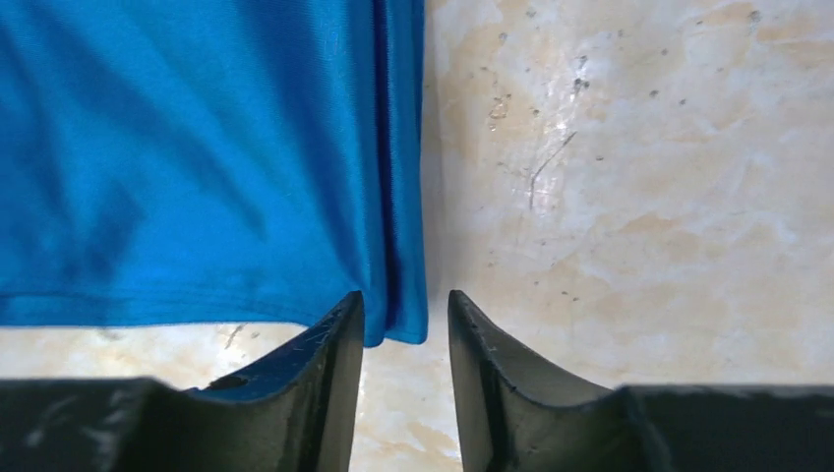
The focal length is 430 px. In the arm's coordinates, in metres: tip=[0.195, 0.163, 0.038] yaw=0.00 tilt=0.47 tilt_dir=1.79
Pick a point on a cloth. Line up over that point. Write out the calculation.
Cloth: pixel (209, 118)
Where the gripper would land: (410, 278)
Offset right in the picture ≈ -0.073 m
Offset up in the picture ≈ 0.057 m
Picture right, in the arm's axes = (cos(yaw), sin(yaw)) = (cos(0.00), sin(0.00)) = (1.000, 0.000)
Picture up, in the arm's axes = (-sin(yaw), cos(yaw)) = (0.000, 1.000)
Move = offset right × picture right + offset up × picture up = -0.073 × (1.000, 0.000) + 0.057 × (0.000, 1.000) = (-0.073, 0.057) m
New position = tip + move = (0.195, 0.163) + (-0.073, 0.057) = (0.122, 0.220) m
Length of the move = √((-0.073)² + 0.057²) = 0.093 m
Already lined up (within 0.02 m)? 0.093 ≥ 0.02, so no
